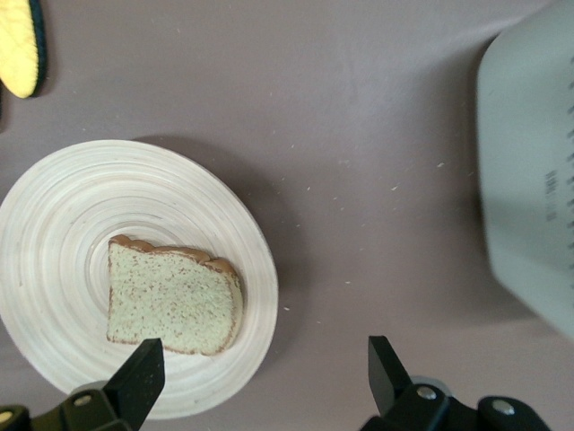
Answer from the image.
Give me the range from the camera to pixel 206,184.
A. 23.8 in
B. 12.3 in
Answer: B
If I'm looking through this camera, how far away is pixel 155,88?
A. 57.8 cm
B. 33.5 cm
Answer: B
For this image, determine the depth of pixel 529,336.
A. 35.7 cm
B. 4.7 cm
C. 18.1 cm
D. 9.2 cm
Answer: A
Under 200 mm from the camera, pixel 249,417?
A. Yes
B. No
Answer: B
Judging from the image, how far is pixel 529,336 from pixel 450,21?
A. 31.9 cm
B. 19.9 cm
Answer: A
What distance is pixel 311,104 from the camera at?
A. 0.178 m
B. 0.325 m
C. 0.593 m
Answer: B
